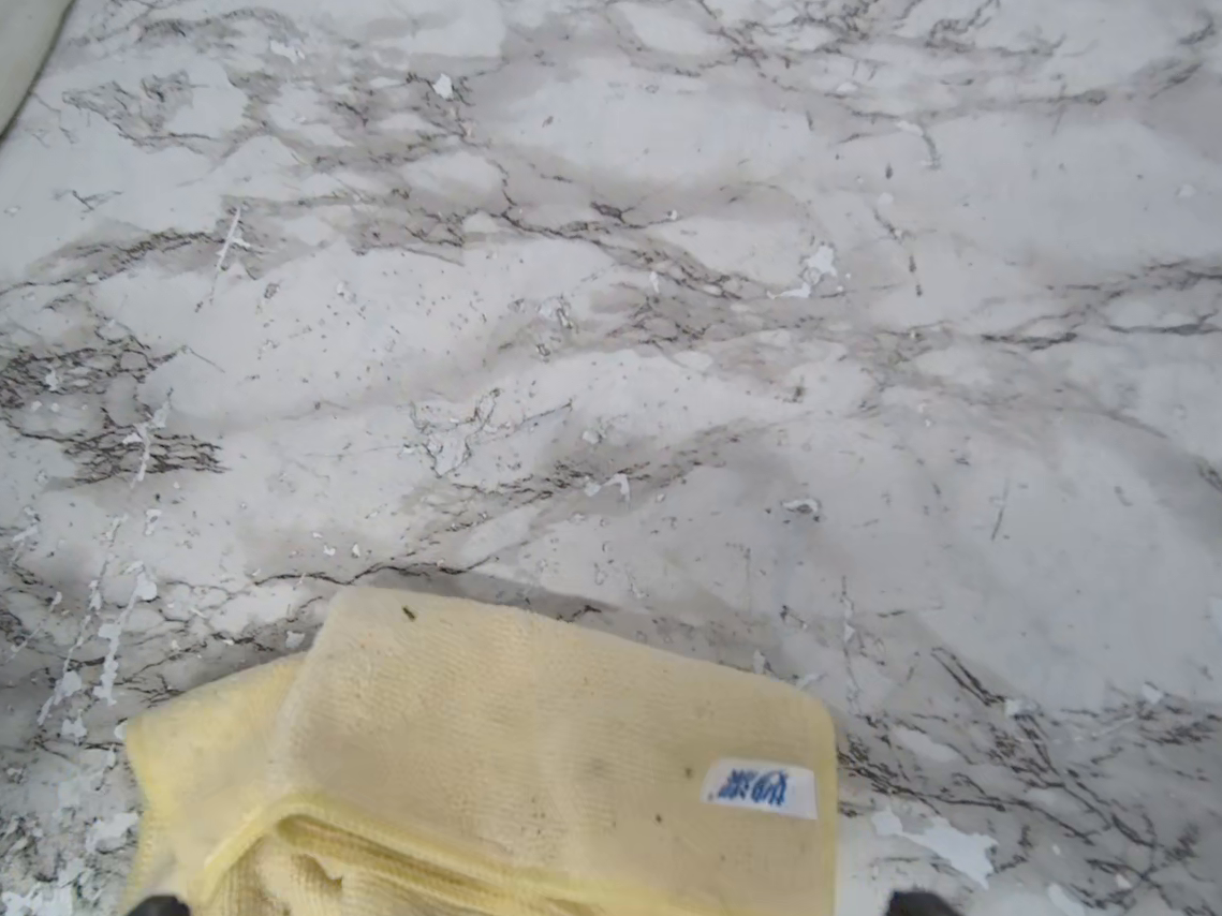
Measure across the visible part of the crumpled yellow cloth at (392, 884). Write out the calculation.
Actual size: about 20.2 cm
Edge pixels: (130, 884), (836, 884)
Size in the image = 836 - 130 = 706 px
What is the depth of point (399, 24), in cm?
33.2
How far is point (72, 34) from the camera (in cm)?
35.6
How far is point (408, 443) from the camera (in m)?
0.27
